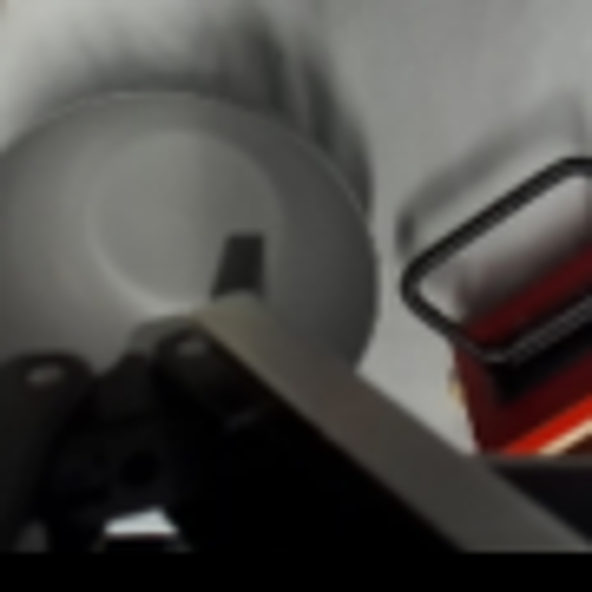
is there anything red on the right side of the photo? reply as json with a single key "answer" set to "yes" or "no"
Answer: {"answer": "yes"}
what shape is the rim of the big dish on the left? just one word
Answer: round
What's the range from the camera to the grey bowl @ x=154, y=226?
Answer: 38.4 centimetres.
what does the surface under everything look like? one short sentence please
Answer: it's a plain, pale grey surface with some dark shadows on it.
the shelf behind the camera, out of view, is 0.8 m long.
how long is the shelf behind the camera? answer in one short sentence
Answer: the shelf is 0.8 m long.
When you look at this picture and think about how far things are from the camera, which would you say is nearer, pixel x=49, y=9 or pixel x=75, y=312?
Answer: Pixel x=49, y=9.
